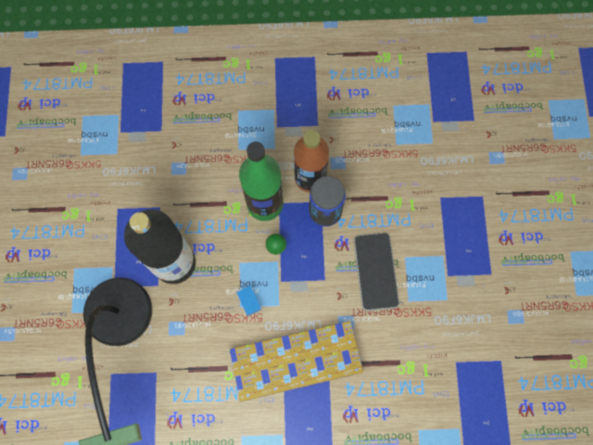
In this image, is the phone at (x=376, y=272) over 0.6 m away from the camera?
yes

How much distance separates the camera from point (x=563, y=283)? A rough figure will do.
1.4 m

Can you tell if point (x=318, y=372) is more than 2 m away from the camera?
no

How far away from the viewer does the box at (x=296, y=361) sit? A rough figure will do.
1.3 m

closest to cam between the block at (x=248, y=300) and the bottle at (x=159, y=246)?
the bottle

As seen in the photo, which lies farther from the camera: point (x=354, y=0) or point (x=502, y=173)?
point (x=354, y=0)

